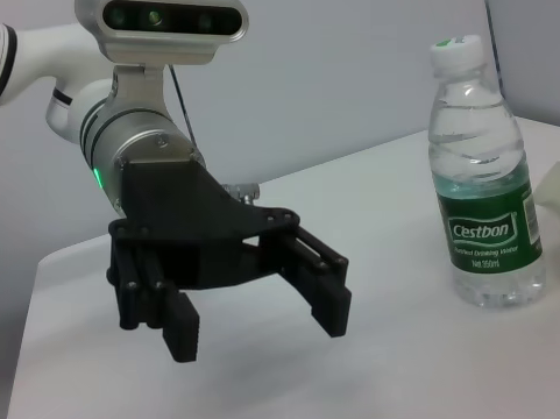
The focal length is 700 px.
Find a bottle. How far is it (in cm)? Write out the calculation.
Pixel: (476, 148)
Edge pixels: (455, 39), (504, 306)
Apparent span = sqrt((504 - 455)^2 + (306 - 39)^2) = 271 px
Physical span: about 17.9 cm
Distance from the camera = focal length * physical span / apparent span = 700 * 17.9 / 271 = 46.2 cm
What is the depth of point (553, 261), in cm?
51.4
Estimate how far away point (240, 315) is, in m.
0.558
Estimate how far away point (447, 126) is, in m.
0.451
